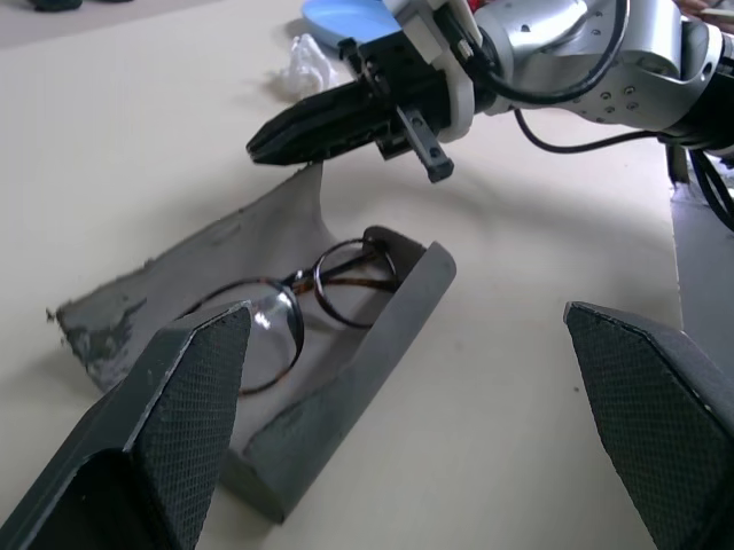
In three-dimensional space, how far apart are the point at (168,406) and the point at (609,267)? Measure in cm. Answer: about 31.1 centimeters
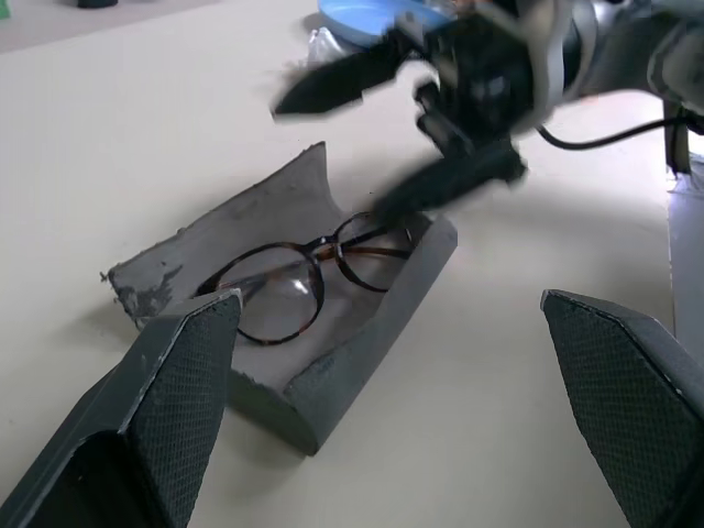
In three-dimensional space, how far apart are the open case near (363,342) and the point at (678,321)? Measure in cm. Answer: about 21.0 centimeters
